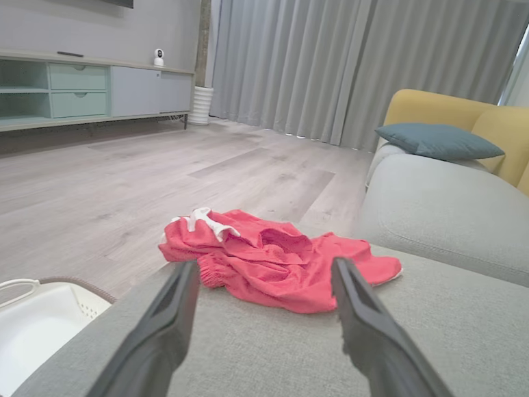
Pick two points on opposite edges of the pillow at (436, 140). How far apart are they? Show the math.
Actual size ≈ 65.5 cm
Endpoints: (376, 129), (504, 154)
Apparent size = √((504 − 376)² + (154 − 129)²) = 130 px
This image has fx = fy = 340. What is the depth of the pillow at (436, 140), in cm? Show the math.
Depth = focal length × actual size / apparent size = 340 × 65.5 / 130 = 171.3 cm
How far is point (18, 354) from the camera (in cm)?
56.6
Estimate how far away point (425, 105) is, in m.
2.62
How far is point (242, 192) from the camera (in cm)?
178.5
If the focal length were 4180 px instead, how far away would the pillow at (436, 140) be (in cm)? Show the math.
Depth = focal length × actual size / apparent size = 4180 × 65.5 / 130 = 2106.1 cm
